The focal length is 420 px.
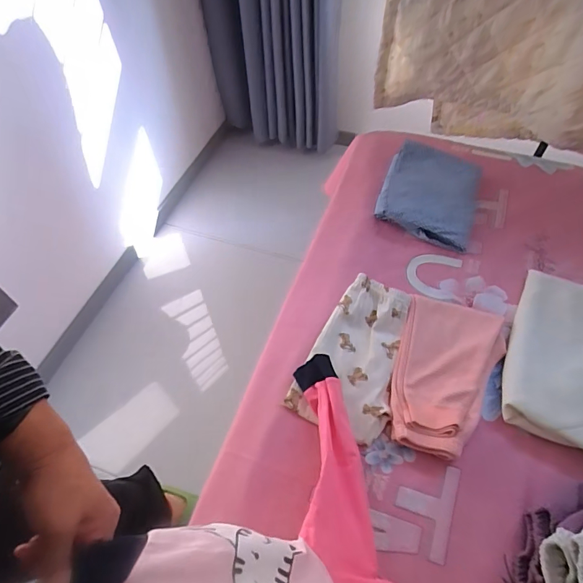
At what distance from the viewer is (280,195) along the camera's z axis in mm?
1544

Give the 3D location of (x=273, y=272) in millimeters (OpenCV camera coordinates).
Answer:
(-74, -79, 1736)

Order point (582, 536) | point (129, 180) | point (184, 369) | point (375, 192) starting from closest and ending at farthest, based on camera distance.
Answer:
1. point (582, 536)
2. point (375, 192)
3. point (129, 180)
4. point (184, 369)

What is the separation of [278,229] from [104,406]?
0.92 metres

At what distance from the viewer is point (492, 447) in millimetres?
601

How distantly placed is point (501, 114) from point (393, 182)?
546 millimetres

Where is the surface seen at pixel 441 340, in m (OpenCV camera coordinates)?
(0.251, 0.081, 0.694)

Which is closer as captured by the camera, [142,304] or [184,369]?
[142,304]

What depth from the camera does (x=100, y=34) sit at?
3.299 ft

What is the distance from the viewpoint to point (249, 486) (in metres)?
0.60

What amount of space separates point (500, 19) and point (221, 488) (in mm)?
1175

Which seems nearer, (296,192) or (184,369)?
(296,192)

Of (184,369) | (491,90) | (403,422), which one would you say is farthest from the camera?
(184,369)

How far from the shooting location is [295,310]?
77.1cm

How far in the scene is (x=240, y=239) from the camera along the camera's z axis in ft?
5.12

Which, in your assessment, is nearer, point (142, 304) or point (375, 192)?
point (375, 192)

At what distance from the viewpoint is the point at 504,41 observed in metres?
1.01

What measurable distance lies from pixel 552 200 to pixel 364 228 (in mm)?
403

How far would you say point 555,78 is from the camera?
1052 millimetres

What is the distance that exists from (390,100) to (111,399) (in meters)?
1.39

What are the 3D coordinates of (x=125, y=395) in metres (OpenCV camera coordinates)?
(-0.628, 0.393, 1.576)

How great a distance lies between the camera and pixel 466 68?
43.36 inches

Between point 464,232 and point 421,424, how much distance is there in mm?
410
